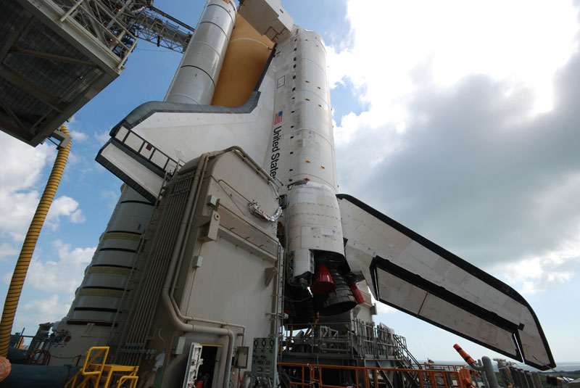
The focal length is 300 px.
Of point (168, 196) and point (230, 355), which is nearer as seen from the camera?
point (230, 355)

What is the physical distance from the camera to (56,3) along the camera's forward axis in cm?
404

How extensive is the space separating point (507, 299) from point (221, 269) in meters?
10.6

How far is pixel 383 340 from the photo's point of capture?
849cm

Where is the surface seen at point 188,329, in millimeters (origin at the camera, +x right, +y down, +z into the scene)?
(-1606, 2138, 4727)

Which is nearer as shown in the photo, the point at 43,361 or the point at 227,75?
the point at 43,361

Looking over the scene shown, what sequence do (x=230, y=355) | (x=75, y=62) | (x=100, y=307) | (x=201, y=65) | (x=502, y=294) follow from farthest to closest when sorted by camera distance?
1. (x=201, y=65)
2. (x=502, y=294)
3. (x=100, y=307)
4. (x=230, y=355)
5. (x=75, y=62)

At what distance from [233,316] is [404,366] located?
223 inches

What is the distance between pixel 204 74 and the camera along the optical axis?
41.8 ft

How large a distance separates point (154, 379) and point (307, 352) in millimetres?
4854

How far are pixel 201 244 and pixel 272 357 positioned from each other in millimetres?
2343

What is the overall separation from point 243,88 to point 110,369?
45.8 ft

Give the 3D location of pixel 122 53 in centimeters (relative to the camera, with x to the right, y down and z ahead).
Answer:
(-270, -226, 482)

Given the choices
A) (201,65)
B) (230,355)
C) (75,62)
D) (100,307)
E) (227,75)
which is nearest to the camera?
(75,62)

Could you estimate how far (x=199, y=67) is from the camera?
1276 cm

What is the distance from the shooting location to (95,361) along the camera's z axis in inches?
225

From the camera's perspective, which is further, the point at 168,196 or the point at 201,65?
the point at 201,65

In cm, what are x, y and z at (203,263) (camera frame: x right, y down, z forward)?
(-162, 130, 559)

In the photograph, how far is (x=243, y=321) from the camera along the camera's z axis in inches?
249

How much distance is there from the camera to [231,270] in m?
6.34

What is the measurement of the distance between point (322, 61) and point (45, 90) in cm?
1219

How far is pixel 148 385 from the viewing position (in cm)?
443

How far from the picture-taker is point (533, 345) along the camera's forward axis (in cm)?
1027
